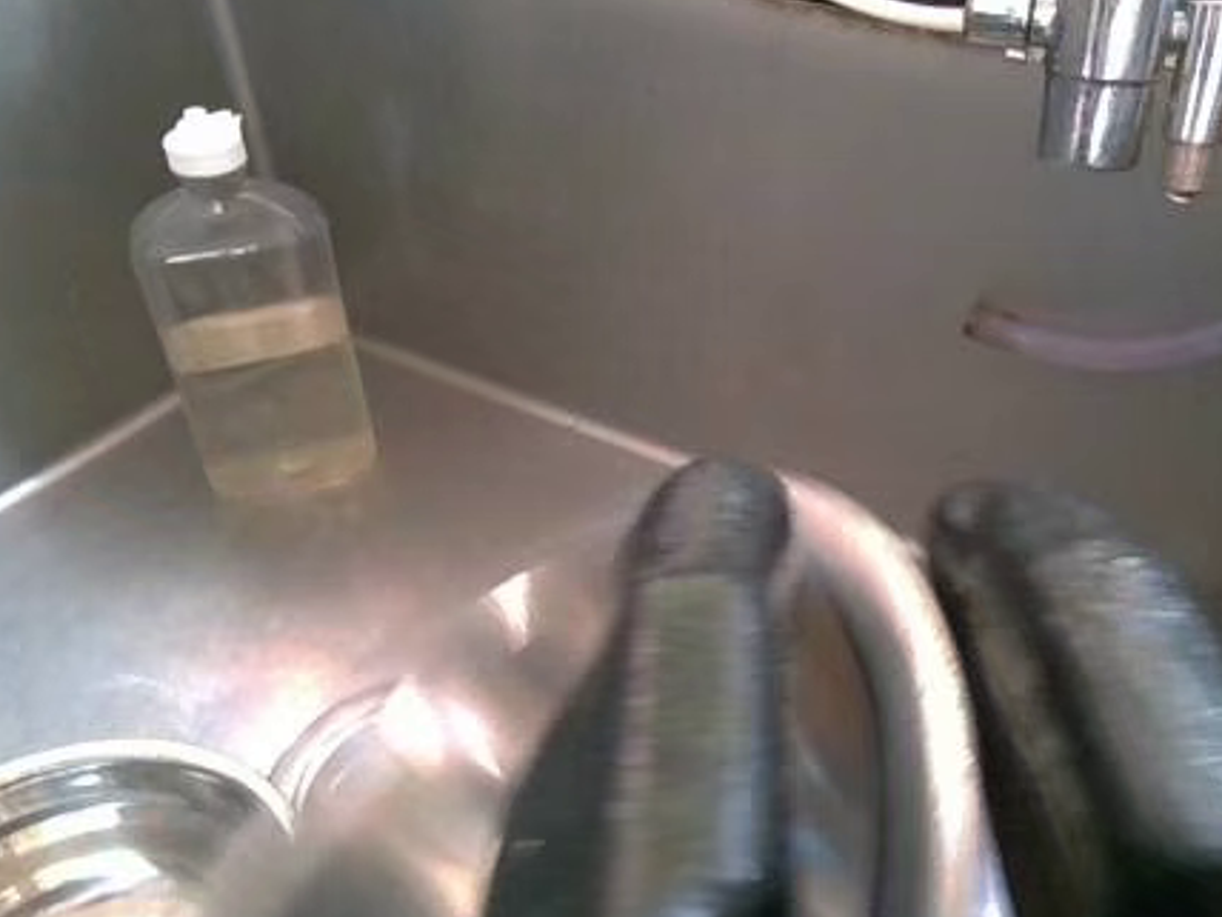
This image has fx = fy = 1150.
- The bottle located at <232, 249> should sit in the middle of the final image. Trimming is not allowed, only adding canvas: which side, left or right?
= left
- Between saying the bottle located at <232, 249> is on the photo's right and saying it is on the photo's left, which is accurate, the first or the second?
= the second
